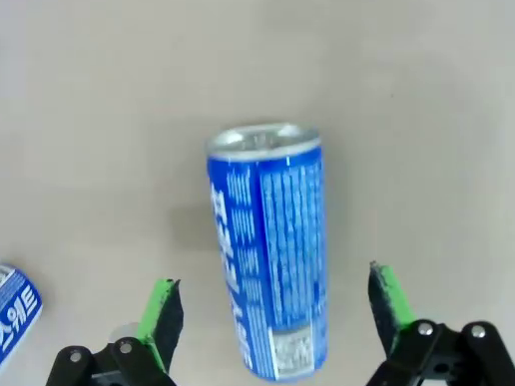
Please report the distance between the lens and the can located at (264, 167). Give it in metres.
approx. 0.140 m
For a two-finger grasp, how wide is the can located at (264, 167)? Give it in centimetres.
approx. 5.0 cm
